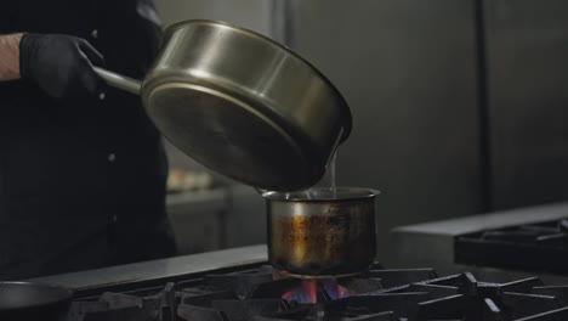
Q: Is the black glove near (60, 65) nearer to the point the photo was taken from than the large saucepan near (243, 106)? Answer yes or no.
A: No
Q: Give the depth of the point at (15, 195) relative to the camera. I need it in metres.
A: The depth is 2.00 m.
Q: What distance separates the pot rim near (323, 195) from the camera? I need it in metres.
A: Roughly 1.68 m.
Q: how far past the point at (314, 248) is the point at (75, 12), depth-wise
I need it in metres.
A: Depth difference is 0.49 m.
Q: Is the point at (134, 106) more distant from the camera than 5 m? Answer yes or no.
A: No
